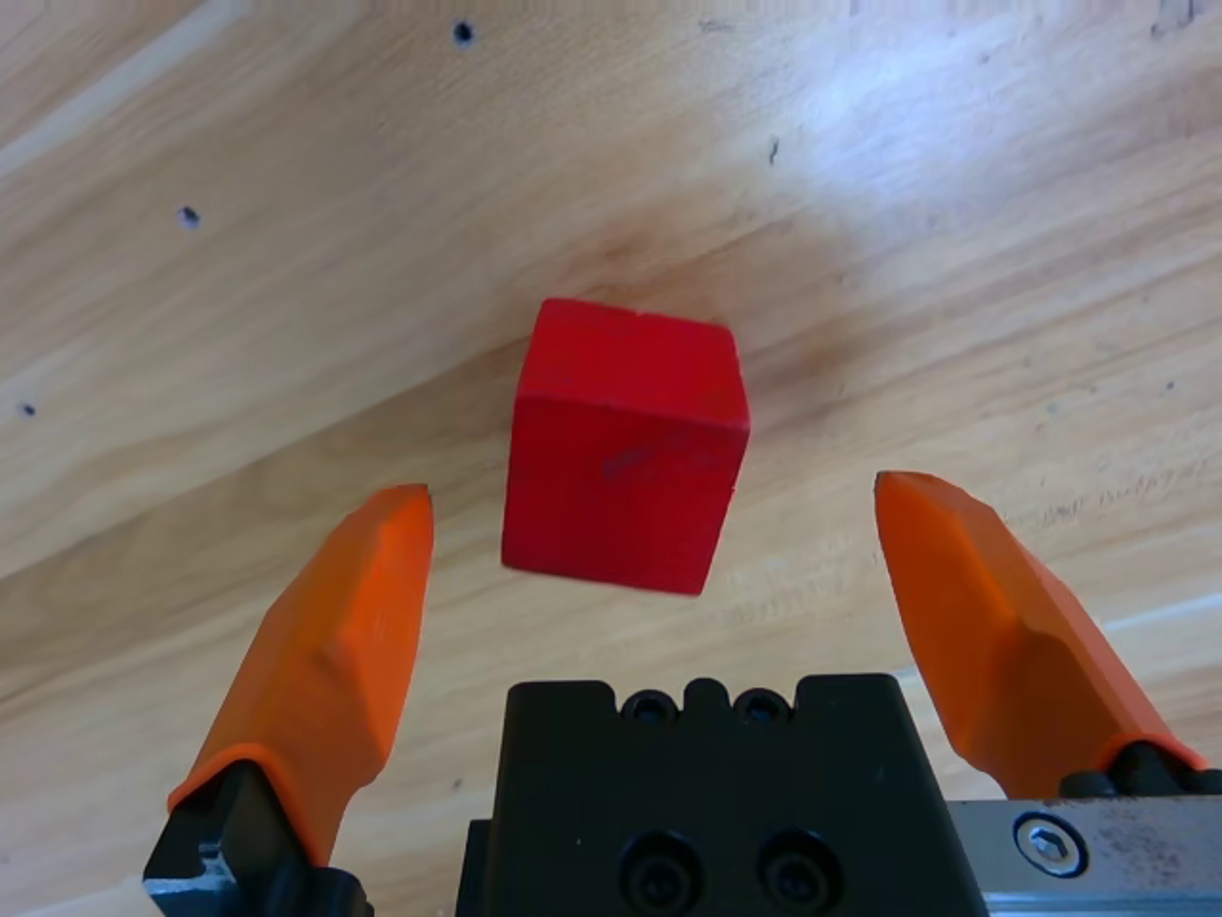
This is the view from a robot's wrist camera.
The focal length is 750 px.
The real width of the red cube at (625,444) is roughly four centimetres.
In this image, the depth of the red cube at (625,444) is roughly thirteen centimetres.
